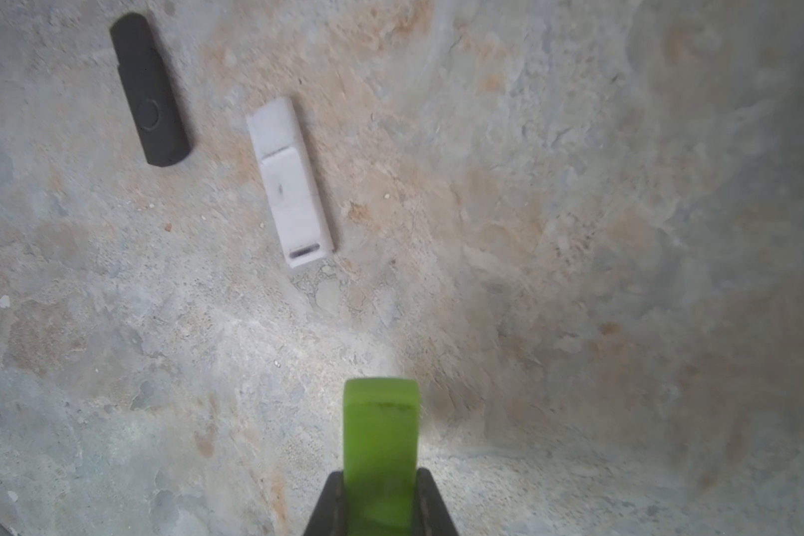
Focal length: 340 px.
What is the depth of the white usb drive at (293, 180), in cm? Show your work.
Real span ~ 1.9 cm
Opposite edges: (265, 188), (312, 175)
Span in the image = sqrt((312 - 265)**2 + (188 - 175)**2) = 49 px
Distance from the camera = focal length * real span / span in the image = 340 * 1.9 / 49 = 13.2 cm
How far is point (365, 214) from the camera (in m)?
0.127
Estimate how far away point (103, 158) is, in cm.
15.5
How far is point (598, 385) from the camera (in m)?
0.114
